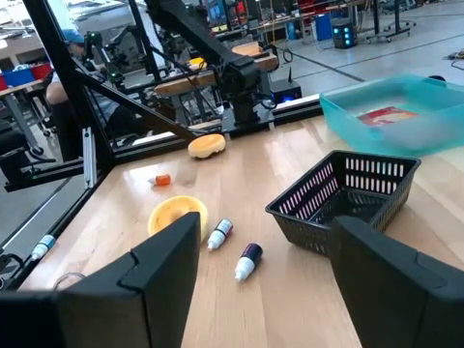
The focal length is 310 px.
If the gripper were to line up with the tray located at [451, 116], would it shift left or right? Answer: Right.
